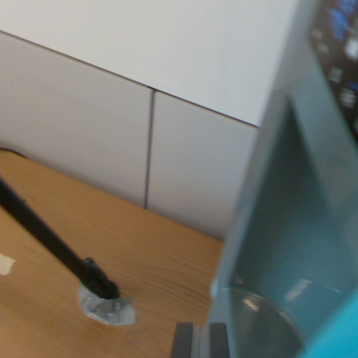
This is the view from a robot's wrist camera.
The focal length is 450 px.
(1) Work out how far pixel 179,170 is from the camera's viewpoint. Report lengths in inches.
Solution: That's 23.7 in.
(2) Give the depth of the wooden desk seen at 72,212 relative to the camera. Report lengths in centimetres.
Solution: Approximately 62.5 cm.
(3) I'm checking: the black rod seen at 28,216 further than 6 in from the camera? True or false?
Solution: True.
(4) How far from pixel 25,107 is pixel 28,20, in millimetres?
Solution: roughly 134 mm
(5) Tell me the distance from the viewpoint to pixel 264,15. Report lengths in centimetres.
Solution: I'd estimate 42.5 cm.
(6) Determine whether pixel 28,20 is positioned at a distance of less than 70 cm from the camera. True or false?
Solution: True.
